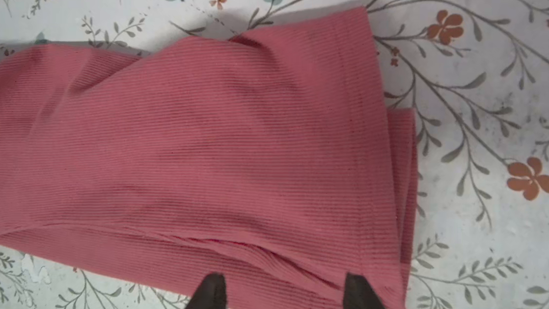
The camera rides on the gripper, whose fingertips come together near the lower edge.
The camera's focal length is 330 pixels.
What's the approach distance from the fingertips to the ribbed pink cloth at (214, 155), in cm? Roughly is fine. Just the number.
9

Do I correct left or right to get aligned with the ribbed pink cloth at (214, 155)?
left

